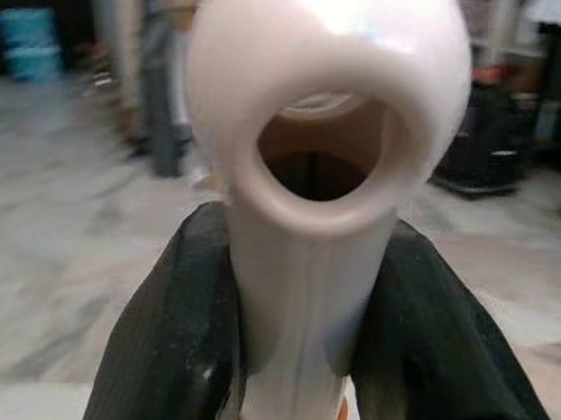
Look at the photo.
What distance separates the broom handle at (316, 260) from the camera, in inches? It's about 2.4 inches away.
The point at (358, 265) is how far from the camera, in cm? 6.3 centimetres or so.
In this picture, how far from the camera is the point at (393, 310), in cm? Roughly 6.7 centimetres from the viewpoint.
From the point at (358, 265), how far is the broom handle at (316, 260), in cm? Somewhere around 0.6 centimetres.
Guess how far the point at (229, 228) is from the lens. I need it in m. Close to 0.064 metres.
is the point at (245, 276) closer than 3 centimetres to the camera nope
